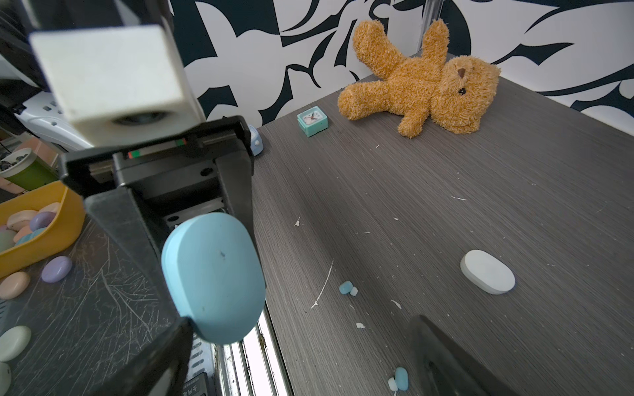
### Does going left move the gripper toward the shut white case at pixel (487, 276)?
No.

### Going sideways, which direction moves the gripper toward the light blue bud: right or left?
right

### Does a 40 cm forward stroke of the gripper leave the fingertips short of the light blue bud?
No.

